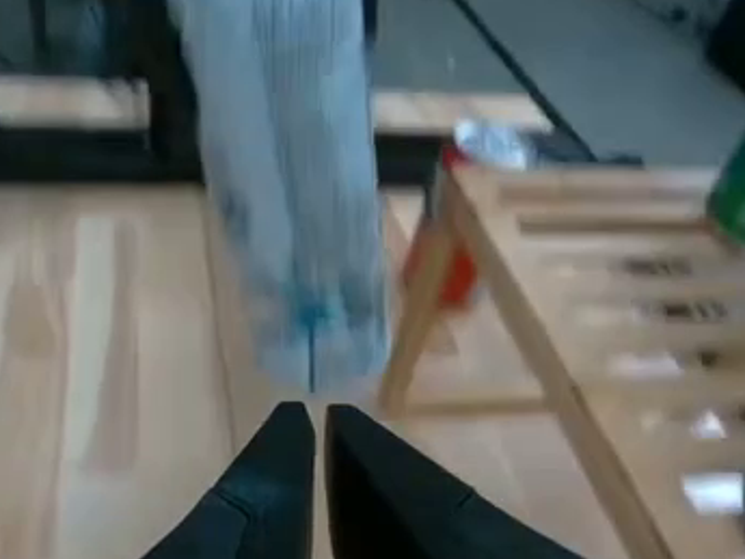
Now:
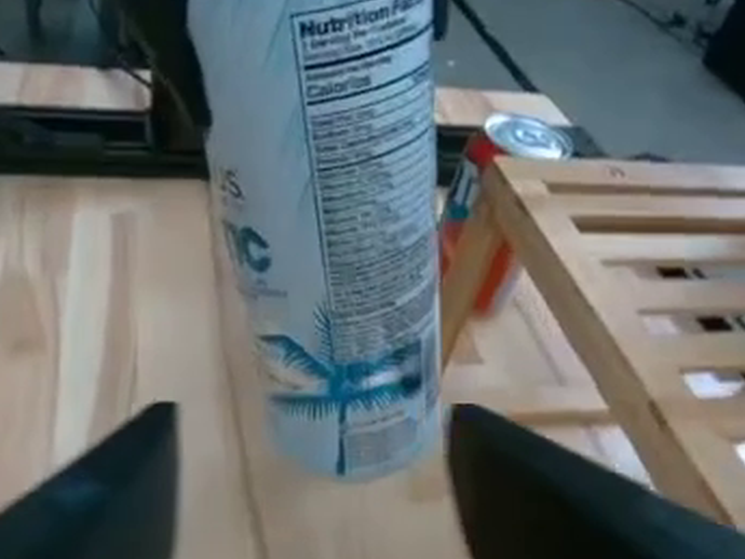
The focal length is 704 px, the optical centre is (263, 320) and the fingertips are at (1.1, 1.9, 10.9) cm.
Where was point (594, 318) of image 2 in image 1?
[531, 311]
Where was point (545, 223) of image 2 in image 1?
[491, 225]
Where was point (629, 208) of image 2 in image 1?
[571, 209]
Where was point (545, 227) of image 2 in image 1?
[491, 229]
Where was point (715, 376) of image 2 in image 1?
[635, 362]
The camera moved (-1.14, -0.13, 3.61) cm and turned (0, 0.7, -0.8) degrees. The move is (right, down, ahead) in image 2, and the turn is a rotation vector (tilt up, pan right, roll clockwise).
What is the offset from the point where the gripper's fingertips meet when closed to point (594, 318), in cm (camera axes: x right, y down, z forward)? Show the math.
Match in image 1: (531, 311)
Lens distortion: small
Without the rotation = (531, 311) rotated by (0, -0.7, 0.8) degrees = (521, 315)
Shift in x = 521 − 594 = -73 px
Pixels from centre = 521 − 263 = 258 px
Depth = (focal length × move right − pixels from centre × move ahead) ÷ shift = (704 × (-1.14) − 258 × 3.61) ÷ (-73) = (-802.56 − 931.38) ÷ (-73) = -1733.94 ÷ (-73) = 23.8 cm
Right of the camera = (x − centre x) × depth ÷ focal length = (594 − 263) × 23.8 ÷ 704 = 11.2 cm
Down from the camera = (y − centre y) × depth ÷ focal length = (318 − 320) × 23.8 ÷ 704 = -0.1 cm
From the fingertips = (right, down, depth) − fingertips = (11.2, -0.1, 23.8) − (1.1, 1.9, 10.9) = (10.1, -2.0, 12.9) cm
Is that point where the fingertips would close? no
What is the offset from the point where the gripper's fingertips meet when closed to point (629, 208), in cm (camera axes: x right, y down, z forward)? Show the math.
Match in image 1: (571, 209)
Lens distortion: small
Without the rotation = (571, 209) rotated by (0, -0.7, 0.8) degrees = (562, 214)
Shift in x = 562 − 629 = -67 px
Pixels from centre = 562 − 263 = 299 px
Depth = (focal length × move right − pixels from centre × move ahead) ÷ shift = (704 × (-1.14) − 299 × 3.61) ÷ (-67) = (-802.56 − 1079.39) ÷ (-67) = -1881.95 ÷ (-67) = 28.1 cm
Right of the camera ≈ 14.8 cm
Down from the camera ≈ -4.5 cm
From the fingertips = (right, down, depth) − fingertips = (14.8, -4.5, 28.1) − (1.1, 1.9, 10.9) = (13.7, -6.4, 17.2) cm
Is that point where the fingertips would close? no
